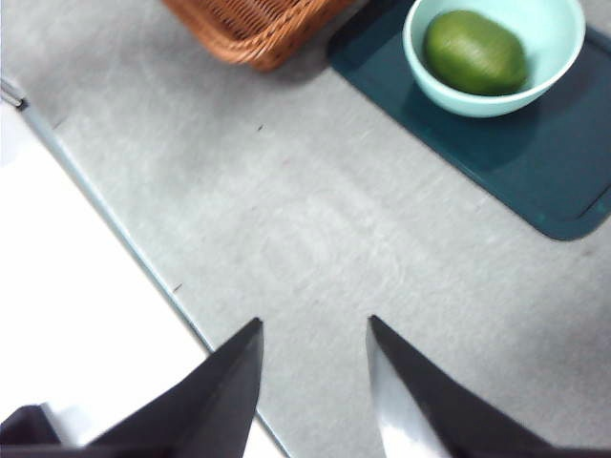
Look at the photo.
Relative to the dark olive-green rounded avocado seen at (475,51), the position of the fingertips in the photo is lower.
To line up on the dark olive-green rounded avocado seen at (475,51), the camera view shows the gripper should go up.
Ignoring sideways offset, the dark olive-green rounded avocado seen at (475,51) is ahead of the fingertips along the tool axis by 24 cm.
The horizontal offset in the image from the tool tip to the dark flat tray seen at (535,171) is 17 cm right.
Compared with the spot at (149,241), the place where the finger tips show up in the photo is lower.
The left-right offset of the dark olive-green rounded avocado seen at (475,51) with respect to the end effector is 12 cm right.
